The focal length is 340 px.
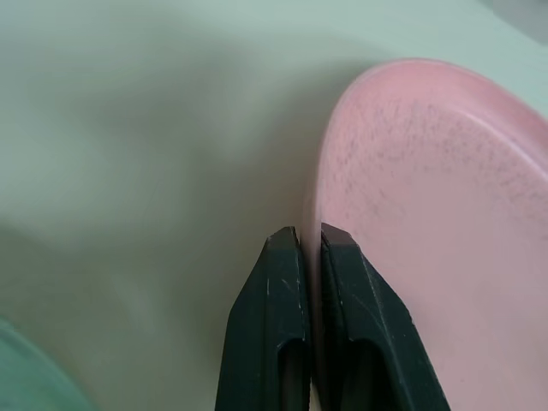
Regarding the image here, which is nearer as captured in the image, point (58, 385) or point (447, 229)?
point (58, 385)

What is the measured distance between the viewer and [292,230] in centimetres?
8.7

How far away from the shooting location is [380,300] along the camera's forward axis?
0.067 meters

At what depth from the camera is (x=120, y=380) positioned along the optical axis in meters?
0.085

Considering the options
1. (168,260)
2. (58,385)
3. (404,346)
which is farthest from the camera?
(168,260)

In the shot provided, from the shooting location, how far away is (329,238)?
0.081m

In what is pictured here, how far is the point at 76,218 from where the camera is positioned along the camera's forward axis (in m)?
0.099

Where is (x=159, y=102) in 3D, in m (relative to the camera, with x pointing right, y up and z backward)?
(-0.041, 0.038, -0.121)

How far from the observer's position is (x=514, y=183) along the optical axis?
17.7 cm

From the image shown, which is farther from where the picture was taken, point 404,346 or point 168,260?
point 168,260

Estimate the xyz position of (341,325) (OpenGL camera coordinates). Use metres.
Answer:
(0.012, -0.022, -0.062)

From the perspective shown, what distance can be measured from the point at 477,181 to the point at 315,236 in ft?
0.408

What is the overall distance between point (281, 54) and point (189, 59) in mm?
40

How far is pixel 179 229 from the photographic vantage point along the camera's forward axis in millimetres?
106

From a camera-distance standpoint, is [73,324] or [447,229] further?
[447,229]

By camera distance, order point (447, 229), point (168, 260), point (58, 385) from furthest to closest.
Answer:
point (447, 229) > point (168, 260) > point (58, 385)

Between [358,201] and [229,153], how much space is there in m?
0.051

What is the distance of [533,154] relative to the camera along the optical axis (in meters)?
0.182

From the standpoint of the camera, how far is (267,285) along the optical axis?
67 millimetres

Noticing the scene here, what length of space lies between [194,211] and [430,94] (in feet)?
0.410

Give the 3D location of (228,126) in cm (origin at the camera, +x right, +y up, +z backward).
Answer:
(-1.7, 3.0, -12.5)

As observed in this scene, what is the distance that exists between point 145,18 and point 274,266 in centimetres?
11.8

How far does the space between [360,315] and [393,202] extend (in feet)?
0.273
